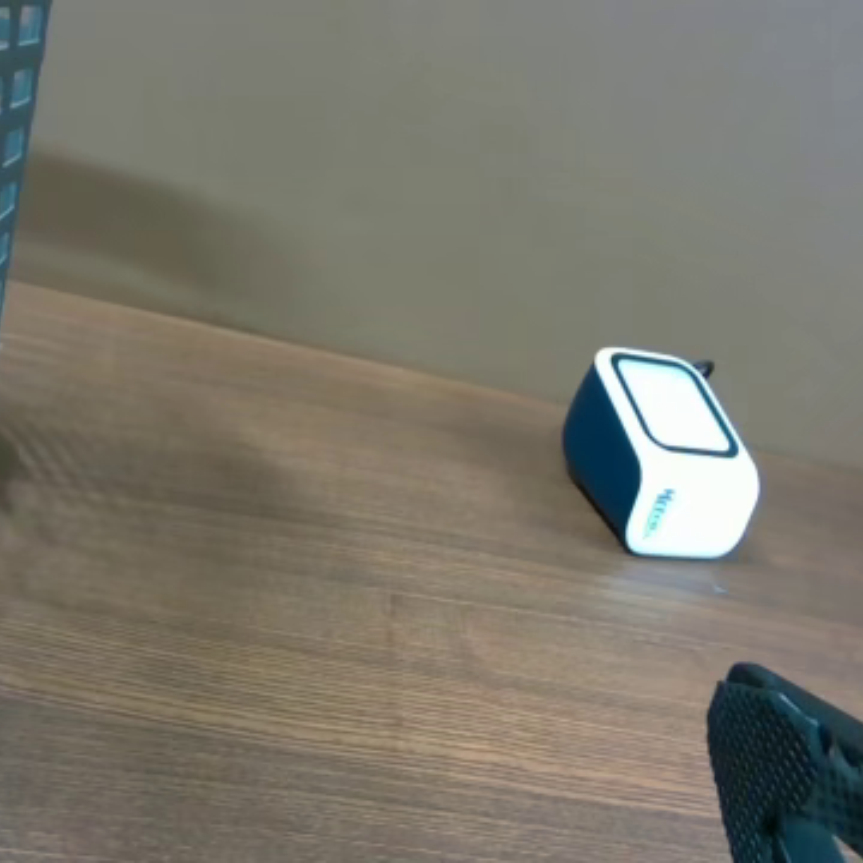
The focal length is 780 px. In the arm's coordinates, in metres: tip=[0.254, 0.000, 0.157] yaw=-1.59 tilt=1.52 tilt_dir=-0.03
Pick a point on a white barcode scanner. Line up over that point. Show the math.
White barcode scanner: pixel (665, 471)
Going straight down, the gripper lands: below the image
Error right in the image ≈ 0.231 m
Error up in the image ≈ 0.319 m
Image right, in the arm's axes = (cos(yaw), sin(yaw)) = (cos(-1.59), sin(-1.59)) = (-0.019, -1.000)
Image up, in the arm's axes = (-sin(yaw), cos(yaw)) = (1.000, -0.019)
Move = error right × image right + error up × image up = 0.231 × (-0.019, -1.000) + 0.319 × (1.000, -0.019) = (0.315, -0.237) m
New position = tip + move = (0.254, 0.000) + (0.315, -0.237) = (0.569, -0.237) m
Distance to move = √(0.315² + (-0.237)²) = 0.394 m
Lined up to begin with (within 0.02 m)? 0.394 ≥ 0.02, so no
